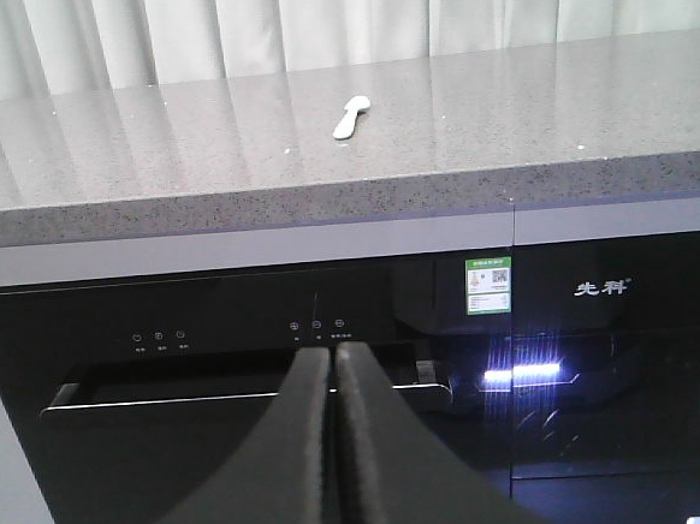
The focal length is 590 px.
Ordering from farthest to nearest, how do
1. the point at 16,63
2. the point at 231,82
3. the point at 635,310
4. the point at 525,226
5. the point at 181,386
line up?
the point at 16,63
the point at 231,82
the point at 181,386
the point at 635,310
the point at 525,226

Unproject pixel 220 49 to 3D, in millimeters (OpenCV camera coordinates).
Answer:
(-250, -410, 1137)

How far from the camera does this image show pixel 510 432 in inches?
28.18

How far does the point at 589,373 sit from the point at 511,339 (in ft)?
0.32

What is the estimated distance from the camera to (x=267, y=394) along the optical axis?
661mm

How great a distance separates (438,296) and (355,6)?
2.274 feet

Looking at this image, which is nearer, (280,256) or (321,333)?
(280,256)

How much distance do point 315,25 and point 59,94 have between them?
1.783 ft

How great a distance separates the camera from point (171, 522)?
0.07m

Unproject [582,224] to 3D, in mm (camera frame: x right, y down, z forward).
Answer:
(224, -37, 591)

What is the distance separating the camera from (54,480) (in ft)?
2.47

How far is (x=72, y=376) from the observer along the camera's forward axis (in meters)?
0.69

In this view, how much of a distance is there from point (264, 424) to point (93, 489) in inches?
30.90

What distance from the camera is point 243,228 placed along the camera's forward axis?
23.34 inches

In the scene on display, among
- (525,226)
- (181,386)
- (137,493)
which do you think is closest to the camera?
(525,226)

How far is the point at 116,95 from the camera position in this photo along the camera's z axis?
1.10 m

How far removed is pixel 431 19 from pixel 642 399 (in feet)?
2.44

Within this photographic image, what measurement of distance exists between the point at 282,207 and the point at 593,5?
31.95 inches

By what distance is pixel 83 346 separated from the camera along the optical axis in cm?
66.6

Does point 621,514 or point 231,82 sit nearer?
point 621,514

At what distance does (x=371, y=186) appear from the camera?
0.56 meters

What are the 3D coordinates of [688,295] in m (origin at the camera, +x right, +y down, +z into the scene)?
(0.340, 0.033, 0.627)

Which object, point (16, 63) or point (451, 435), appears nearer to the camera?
point (451, 435)
